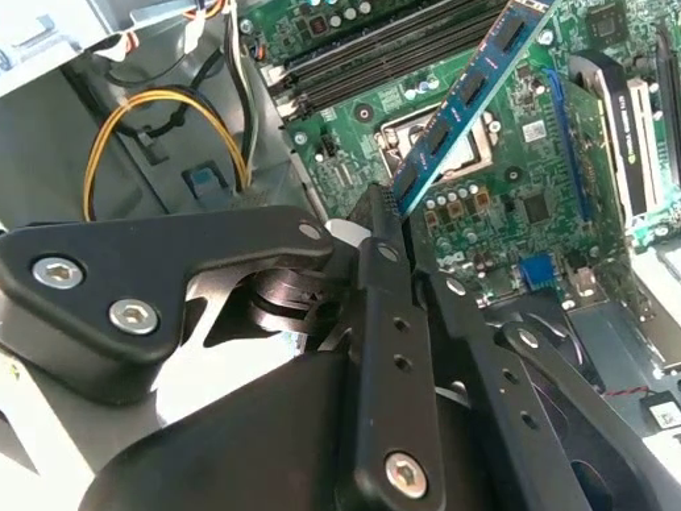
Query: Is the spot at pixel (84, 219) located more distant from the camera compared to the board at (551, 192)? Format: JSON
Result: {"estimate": false}
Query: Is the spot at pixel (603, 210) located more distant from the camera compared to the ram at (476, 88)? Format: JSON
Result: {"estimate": true}
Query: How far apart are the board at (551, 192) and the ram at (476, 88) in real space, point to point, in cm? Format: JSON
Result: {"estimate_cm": 21.3}
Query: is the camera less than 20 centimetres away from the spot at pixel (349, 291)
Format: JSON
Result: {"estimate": true}
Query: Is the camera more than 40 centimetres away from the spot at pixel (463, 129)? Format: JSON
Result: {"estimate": false}
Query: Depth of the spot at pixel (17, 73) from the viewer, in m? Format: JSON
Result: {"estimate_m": 0.175}
